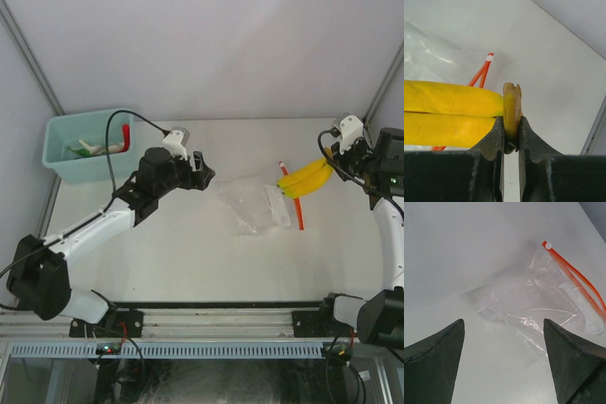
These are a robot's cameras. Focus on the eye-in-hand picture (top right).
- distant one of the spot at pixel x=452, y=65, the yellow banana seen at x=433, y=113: spot at pixel x=452, y=65
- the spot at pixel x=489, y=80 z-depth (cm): 41.6
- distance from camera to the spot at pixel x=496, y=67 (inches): 16.9
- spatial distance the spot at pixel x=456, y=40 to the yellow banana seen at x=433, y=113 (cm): 28.7
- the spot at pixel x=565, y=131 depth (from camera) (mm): 435
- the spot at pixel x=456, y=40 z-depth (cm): 41.8
